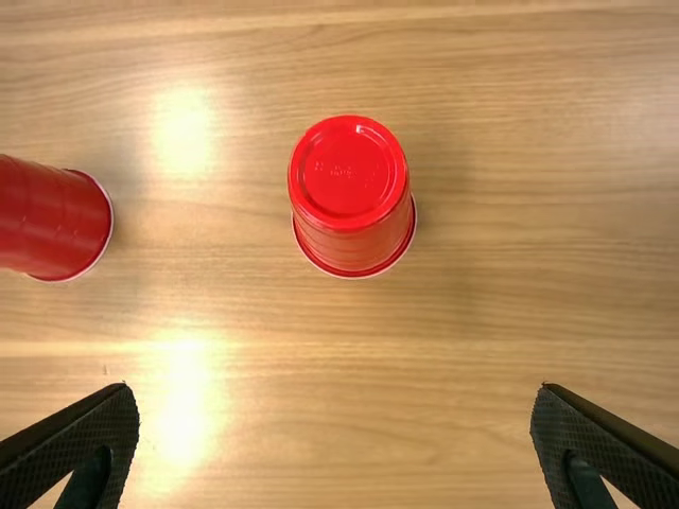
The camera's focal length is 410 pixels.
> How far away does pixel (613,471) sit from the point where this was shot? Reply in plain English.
The distance between the lens and pixel (613,471) is 0.068m.
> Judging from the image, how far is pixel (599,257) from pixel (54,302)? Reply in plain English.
Straight-line distance, pixel (599,257) to pixel (54,302): 0.433m.
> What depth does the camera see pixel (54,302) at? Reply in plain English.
The z-distance from the camera to pixel (54,302) is 0.337m.
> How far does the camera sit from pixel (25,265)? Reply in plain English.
Pixel (25,265) lies at roughly 0.301m from the camera.
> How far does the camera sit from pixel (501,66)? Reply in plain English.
The estimated depth of pixel (501,66) from the camera is 0.329m.
